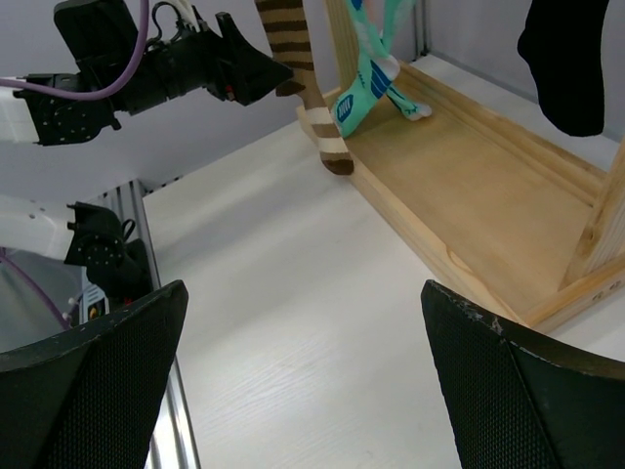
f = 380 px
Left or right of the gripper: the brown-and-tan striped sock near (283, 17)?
left
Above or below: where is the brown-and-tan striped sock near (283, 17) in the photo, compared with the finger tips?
above
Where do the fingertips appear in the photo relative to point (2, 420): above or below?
above
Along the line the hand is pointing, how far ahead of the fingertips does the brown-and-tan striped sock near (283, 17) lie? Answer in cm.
41.3 centimetres
